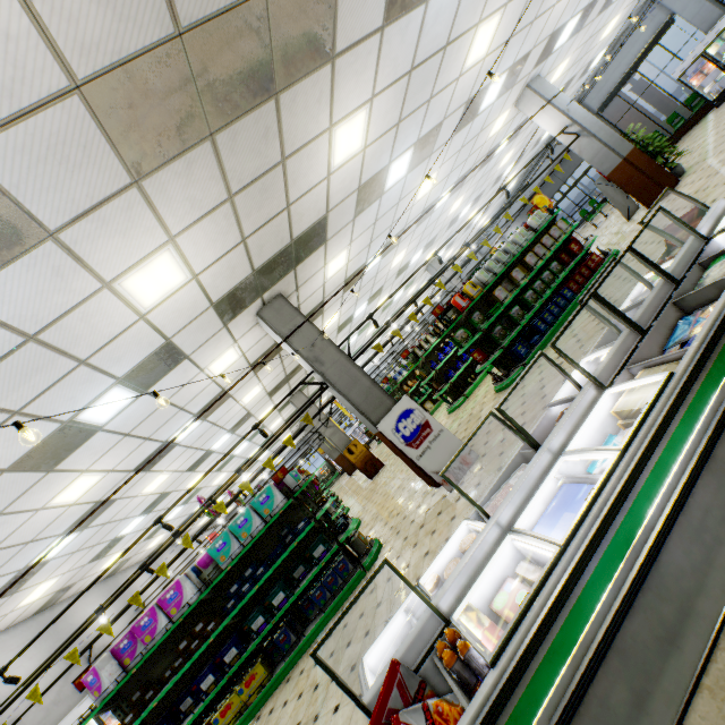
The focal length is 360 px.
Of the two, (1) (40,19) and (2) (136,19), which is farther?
(2) (136,19)

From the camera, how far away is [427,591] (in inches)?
94.1

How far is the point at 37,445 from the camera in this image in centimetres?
508

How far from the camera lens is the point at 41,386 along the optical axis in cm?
435

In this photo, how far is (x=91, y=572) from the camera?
458 inches

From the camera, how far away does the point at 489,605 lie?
2.03m

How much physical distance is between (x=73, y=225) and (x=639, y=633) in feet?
16.0

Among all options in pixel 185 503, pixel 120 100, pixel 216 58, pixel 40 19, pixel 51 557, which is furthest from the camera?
pixel 185 503

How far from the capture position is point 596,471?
2201 mm

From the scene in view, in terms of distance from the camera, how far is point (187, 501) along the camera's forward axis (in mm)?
15102

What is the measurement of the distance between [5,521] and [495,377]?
385 inches

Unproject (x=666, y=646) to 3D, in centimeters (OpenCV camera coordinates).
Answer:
(141, 132, 168)

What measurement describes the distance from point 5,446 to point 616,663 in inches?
252

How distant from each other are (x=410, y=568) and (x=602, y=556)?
4064 mm

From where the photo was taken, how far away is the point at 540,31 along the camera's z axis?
840 centimetres

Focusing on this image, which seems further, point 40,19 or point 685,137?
point 685,137

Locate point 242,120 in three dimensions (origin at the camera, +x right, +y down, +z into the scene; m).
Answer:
(-1.27, -2.58, 3.86)

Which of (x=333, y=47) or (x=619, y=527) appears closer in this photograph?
(x=619, y=527)

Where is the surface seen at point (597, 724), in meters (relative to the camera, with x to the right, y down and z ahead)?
(1.01, 1.56, 1.56)

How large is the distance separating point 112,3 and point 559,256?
9.72 m

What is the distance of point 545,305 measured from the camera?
9.30 m

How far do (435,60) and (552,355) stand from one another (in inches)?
224

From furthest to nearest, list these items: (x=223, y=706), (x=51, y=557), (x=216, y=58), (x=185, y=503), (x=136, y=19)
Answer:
(x=185, y=503) > (x=51, y=557) > (x=223, y=706) > (x=216, y=58) > (x=136, y=19)
